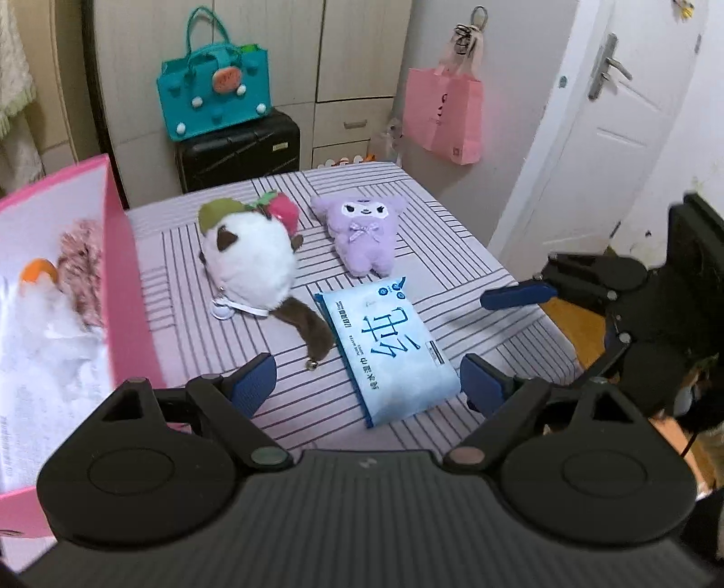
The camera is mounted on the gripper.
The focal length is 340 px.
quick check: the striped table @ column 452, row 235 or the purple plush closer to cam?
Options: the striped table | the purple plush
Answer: the purple plush
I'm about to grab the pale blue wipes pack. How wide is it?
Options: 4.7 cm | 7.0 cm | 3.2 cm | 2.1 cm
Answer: 7.0 cm
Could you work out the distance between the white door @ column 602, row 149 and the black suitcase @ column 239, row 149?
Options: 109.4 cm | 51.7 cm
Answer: 109.4 cm
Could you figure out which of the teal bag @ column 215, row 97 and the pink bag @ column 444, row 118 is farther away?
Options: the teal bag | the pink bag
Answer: the pink bag
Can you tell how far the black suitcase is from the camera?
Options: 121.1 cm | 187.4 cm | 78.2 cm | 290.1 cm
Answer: 78.2 cm
